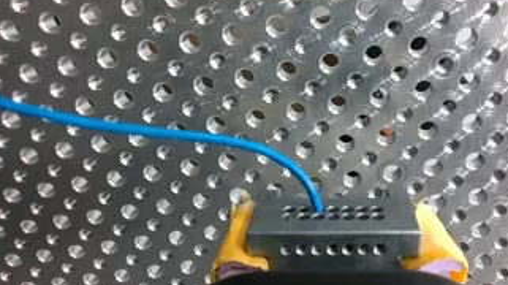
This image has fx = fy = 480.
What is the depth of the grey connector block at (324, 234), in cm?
11.2
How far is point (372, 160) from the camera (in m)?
0.24
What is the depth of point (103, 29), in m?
0.21
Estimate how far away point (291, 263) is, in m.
0.11
